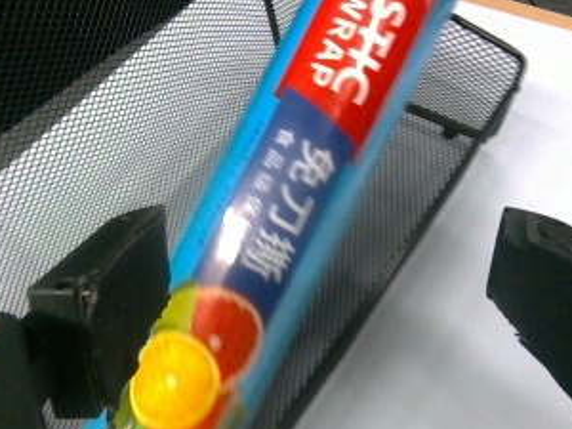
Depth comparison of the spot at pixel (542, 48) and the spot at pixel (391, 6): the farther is the spot at pixel (542, 48).
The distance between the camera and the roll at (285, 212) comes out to 143 mm.
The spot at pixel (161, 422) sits 138 mm from the camera.
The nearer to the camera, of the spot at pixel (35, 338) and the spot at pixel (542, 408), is the spot at pixel (35, 338).
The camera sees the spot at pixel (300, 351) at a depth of 220 mm.
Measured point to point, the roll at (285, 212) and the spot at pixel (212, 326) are 45 mm apart.
